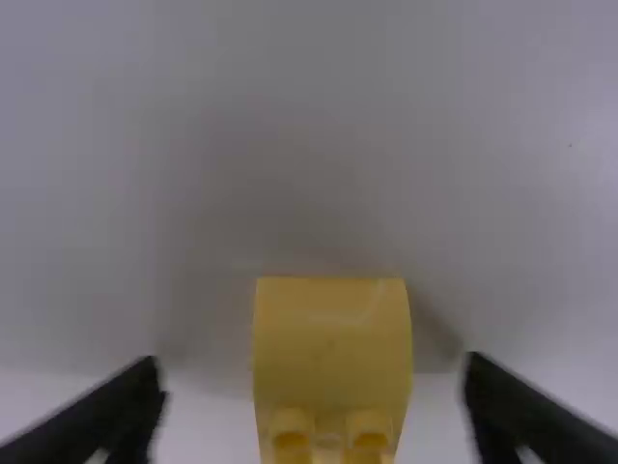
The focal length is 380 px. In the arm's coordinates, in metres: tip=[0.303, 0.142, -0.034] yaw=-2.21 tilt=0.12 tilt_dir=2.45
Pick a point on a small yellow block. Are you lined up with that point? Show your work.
Small yellow block: pixel (333, 342)
Going straight down, the gripper lands at: (312, 375)
Gap right in the picture ≈ 0.005 m
Gap up in the picture ≈ 0.022 m
Picture right, in the arm's axes = (cos(yaw), sin(yaw)) = (cos(-2.21), sin(-2.21)) = (-0.597, -0.803)
Picture up, in the arm's axes = (-sin(yaw), cos(yaw)) = (0.803, -0.597)
Move = gap right × picture right + gap up × picture up = 0.005 × (-0.597, -0.803) + 0.022 × (0.803, -0.597) = (0.015, -0.017) m
New position = tip + move = (0.303, 0.142) + (0.015, -0.017) = (0.318, 0.125) m
Length of the move = √(0.015² + (-0.017)²) = 0.023 m
Lined up (within 0.02 m)? 0.023 ≥ 0.02, so no
